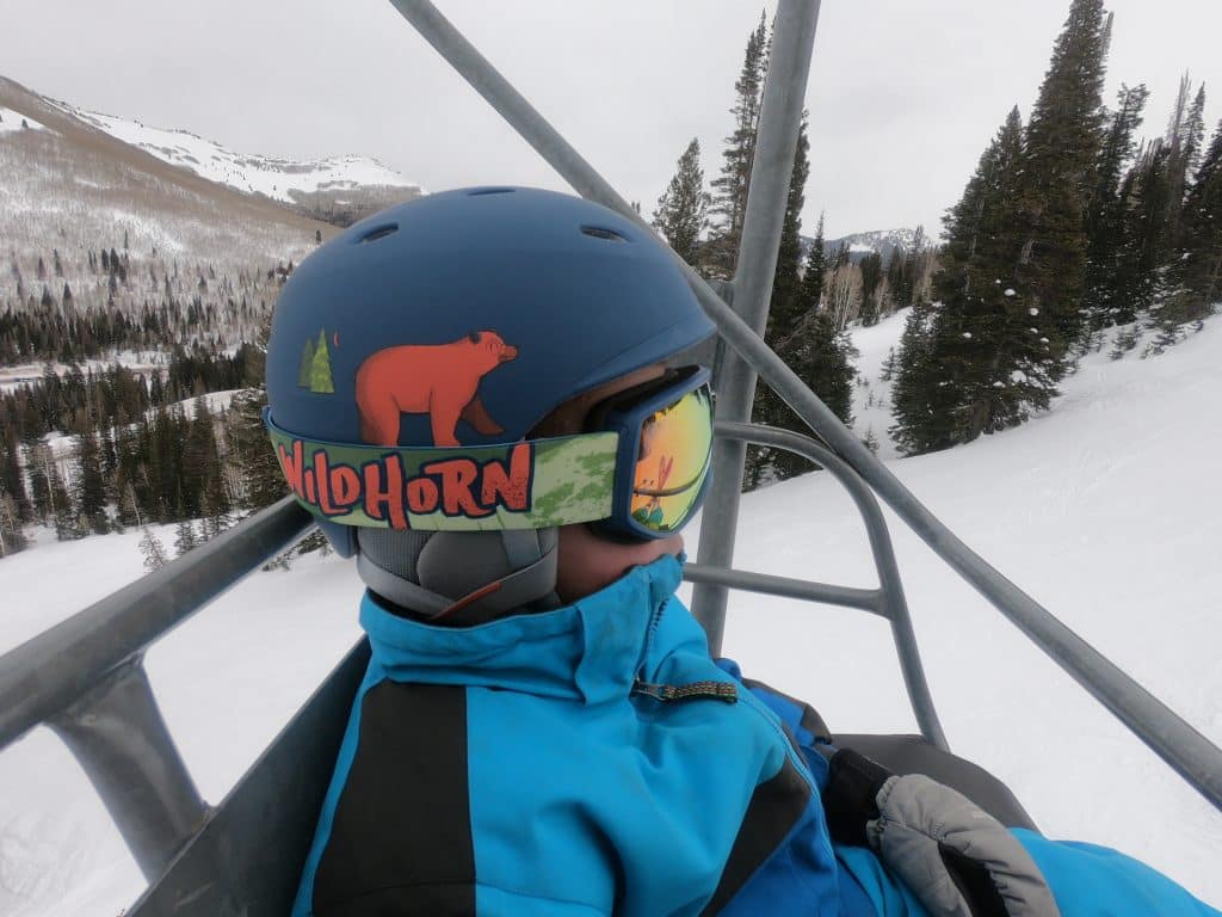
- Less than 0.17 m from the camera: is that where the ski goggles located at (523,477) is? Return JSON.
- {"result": false}
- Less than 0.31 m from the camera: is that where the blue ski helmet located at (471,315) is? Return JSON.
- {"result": false}
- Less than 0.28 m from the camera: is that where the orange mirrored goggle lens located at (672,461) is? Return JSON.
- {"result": false}
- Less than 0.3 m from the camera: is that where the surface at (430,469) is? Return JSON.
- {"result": false}
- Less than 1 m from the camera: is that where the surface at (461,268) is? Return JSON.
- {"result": true}
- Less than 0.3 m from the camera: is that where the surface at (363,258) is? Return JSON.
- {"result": false}
